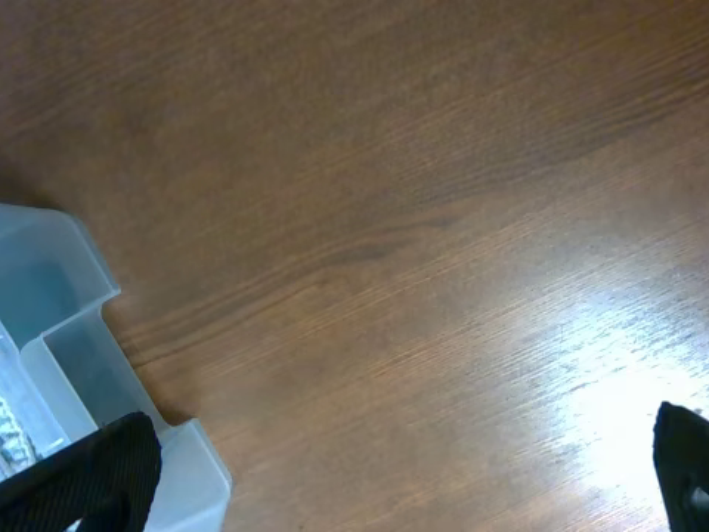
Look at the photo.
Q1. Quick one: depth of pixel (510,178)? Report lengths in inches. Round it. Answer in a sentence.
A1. The distance from the camera to pixel (510,178) is 13 inches.

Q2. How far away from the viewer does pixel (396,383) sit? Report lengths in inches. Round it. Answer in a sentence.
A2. Seen from the camera, pixel (396,383) lies at a depth of 14 inches.

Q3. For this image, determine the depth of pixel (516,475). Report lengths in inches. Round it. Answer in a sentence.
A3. The distance between the lens and pixel (516,475) is 14 inches.

